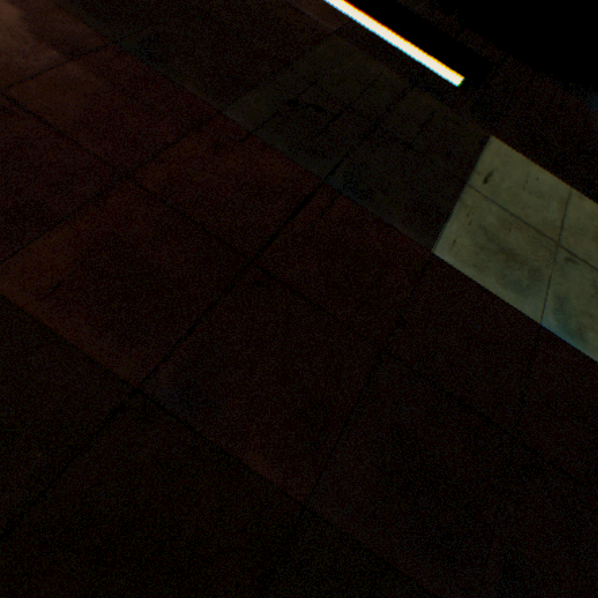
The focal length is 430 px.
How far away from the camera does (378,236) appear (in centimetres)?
481

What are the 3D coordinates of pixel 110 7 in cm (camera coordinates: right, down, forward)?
(-239, -371, 546)

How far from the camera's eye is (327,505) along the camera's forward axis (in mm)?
3355

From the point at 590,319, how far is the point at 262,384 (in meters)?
4.17

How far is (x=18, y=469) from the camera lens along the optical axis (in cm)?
300

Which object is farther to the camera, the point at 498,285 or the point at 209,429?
the point at 498,285

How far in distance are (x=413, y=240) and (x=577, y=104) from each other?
6022 mm

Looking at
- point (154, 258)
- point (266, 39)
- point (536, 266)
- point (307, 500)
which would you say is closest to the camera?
point (307, 500)

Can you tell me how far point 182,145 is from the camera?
184 inches

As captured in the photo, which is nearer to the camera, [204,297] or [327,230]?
[204,297]

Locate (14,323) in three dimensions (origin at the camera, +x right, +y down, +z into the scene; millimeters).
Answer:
(-2104, 170, 3406)

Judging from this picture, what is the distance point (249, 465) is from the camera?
132 inches

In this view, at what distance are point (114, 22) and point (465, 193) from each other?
4.97 meters

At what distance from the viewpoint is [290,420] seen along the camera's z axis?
141 inches

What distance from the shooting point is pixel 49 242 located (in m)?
3.77

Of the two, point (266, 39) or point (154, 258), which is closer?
point (154, 258)

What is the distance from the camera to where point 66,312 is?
354cm

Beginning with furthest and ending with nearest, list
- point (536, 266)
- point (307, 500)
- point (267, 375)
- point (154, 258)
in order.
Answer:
1. point (536, 266)
2. point (154, 258)
3. point (267, 375)
4. point (307, 500)

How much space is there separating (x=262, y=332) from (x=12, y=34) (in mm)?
4341

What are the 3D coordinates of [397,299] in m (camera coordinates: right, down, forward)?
(1.04, 0.00, 4.45)

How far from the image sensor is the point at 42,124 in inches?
170

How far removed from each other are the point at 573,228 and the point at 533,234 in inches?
32.9

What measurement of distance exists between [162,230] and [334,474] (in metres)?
2.62
